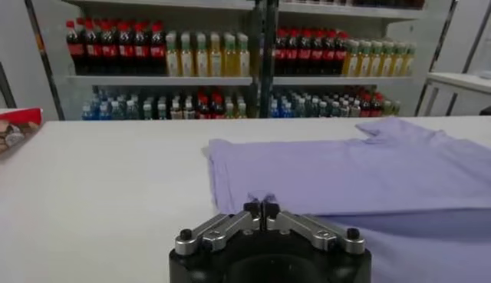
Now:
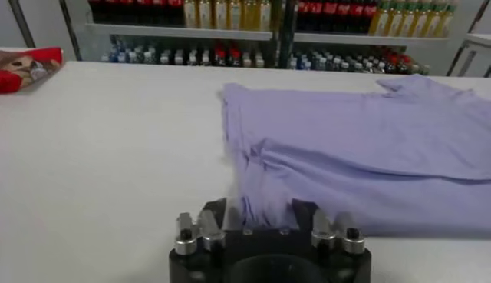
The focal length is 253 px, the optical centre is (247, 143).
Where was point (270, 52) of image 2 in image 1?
[251, 95]
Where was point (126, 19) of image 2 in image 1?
[109, 70]
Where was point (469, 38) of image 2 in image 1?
[430, 77]
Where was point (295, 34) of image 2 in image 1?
[274, 78]
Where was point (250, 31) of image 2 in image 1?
[231, 77]
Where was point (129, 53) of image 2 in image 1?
[111, 102]
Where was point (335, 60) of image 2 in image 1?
[313, 100]
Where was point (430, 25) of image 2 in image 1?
[395, 66]
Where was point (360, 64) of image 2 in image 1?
[337, 103]
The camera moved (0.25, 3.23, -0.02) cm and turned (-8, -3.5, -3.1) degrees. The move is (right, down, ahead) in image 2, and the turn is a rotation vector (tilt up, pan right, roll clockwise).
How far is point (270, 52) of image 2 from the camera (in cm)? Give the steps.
In image 1: (251, 95)
Lens distortion: small
With the camera's turn undone = (251, 95) rotated by (8, 3.5, 3.1) degrees = (271, 58)
Shift in y = 58 - 52 = 6 px, too small to triangulate
Depth by eye ≈ 131.2 cm
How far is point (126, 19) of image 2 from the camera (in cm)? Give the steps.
In image 1: (109, 70)
Lens distortion: small
With the camera's turn undone = (109, 70) rotated by (8, 3.5, 3.1) degrees = (127, 26)
Shift in y = 26 - 19 = 7 px, too small to triangulate
Depth by eye ≈ 113.6 cm
